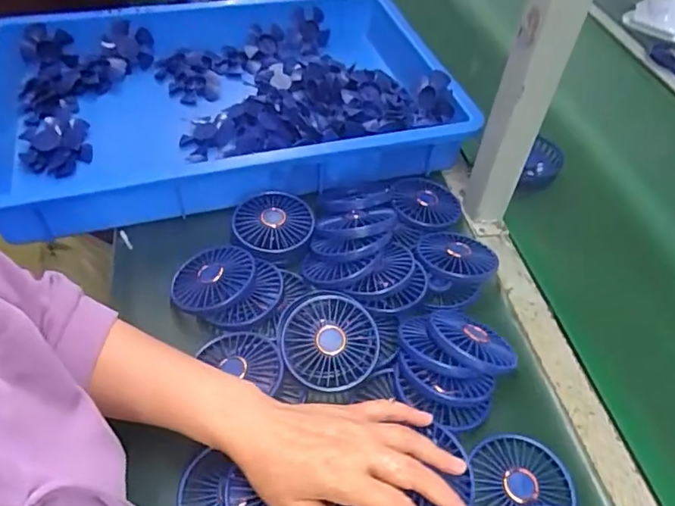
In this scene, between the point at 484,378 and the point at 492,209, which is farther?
the point at 492,209

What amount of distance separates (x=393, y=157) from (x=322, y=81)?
17.1 centimetres

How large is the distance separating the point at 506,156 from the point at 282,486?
1.310 ft

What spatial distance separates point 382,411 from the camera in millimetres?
416

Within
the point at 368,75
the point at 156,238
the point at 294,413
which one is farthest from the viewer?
the point at 368,75

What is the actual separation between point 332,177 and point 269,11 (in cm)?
35.2

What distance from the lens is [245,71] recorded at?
81.7 cm

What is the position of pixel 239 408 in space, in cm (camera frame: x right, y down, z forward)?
(-7.2, 11.5, 39.9)

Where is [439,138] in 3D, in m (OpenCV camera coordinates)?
(0.119, -0.134, 0.629)

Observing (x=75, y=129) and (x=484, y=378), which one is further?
(x=75, y=129)

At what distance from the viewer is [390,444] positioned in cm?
39.2

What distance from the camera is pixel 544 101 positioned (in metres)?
0.515

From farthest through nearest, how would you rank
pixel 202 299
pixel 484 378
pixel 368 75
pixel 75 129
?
1. pixel 368 75
2. pixel 75 129
3. pixel 202 299
4. pixel 484 378

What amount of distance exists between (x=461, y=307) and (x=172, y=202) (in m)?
0.335

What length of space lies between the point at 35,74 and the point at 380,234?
22.36 inches

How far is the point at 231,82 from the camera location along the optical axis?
31.29 inches

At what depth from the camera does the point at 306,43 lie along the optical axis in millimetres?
859

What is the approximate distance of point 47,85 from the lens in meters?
0.743

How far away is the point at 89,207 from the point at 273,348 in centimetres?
25.3

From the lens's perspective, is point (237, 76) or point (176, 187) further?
point (237, 76)

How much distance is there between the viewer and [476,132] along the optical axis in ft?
2.064

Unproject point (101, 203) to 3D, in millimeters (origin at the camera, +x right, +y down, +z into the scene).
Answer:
(-247, -52, 562)

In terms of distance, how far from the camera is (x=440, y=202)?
0.643 m
